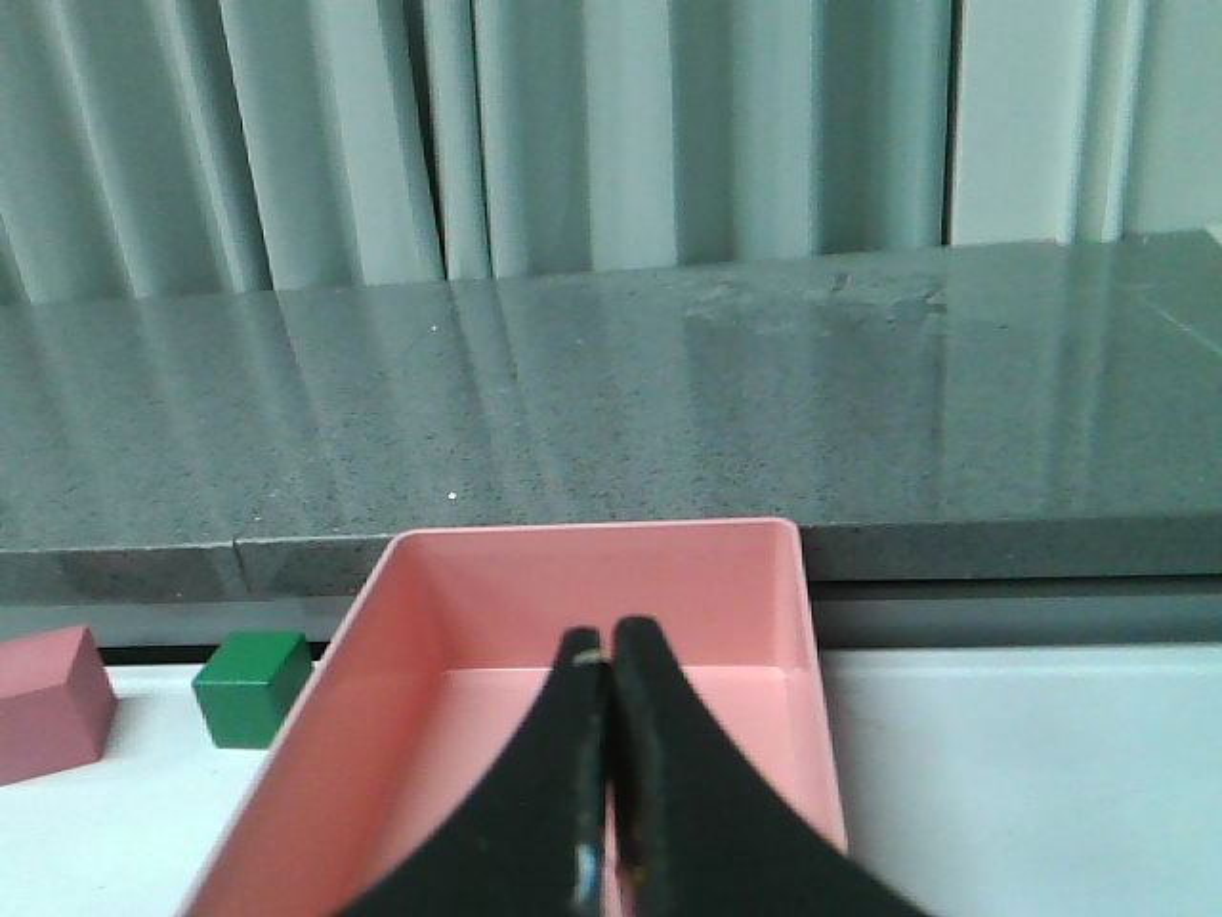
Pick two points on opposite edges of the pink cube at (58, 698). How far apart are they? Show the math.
True size ≈ 8.1 cm
Edge pixels: (58, 629), (58, 768)
Size in the image = 768 - 629 = 139 px
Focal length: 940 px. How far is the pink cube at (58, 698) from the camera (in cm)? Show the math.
Depth = focal length · true size / size in the image = 940 · 8.1 / 139 = 54.8 cm
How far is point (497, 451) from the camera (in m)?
0.677
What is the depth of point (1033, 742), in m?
0.509
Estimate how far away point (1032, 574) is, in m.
0.548
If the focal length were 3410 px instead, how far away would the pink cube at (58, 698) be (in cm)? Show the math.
Depth = focal length · true size / size in the image = 3410 · 8.1 / 139 = 198.7 cm
